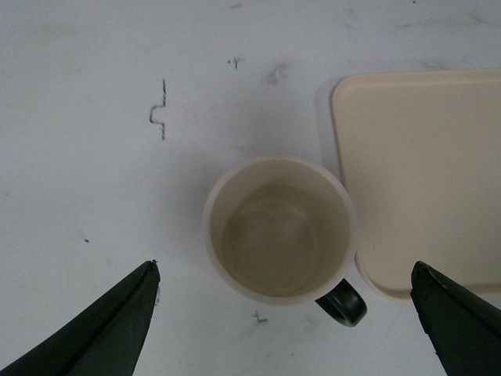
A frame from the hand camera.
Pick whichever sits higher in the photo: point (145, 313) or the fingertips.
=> The fingertips are higher in the photo.
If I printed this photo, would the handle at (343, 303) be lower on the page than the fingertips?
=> Yes.
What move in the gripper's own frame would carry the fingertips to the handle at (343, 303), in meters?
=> It's 0.050 meters right, 0.089 meters down and 0.058 meters forward in the gripper's frame.
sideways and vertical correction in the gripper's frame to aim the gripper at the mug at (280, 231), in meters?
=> Aligning the claw with the mug at (280, 231) in the gripper's frame takes 0.018 meters right and 0.099 meters down.
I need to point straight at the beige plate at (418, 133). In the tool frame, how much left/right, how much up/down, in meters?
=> You'd move 0.161 meters right and 0.035 meters down.
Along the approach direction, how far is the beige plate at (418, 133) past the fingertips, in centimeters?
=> 22.3 centimeters in the pointing direction.
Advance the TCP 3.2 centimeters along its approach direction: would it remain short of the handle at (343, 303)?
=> Yes
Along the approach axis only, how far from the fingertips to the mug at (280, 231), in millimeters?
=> 146 millimeters.
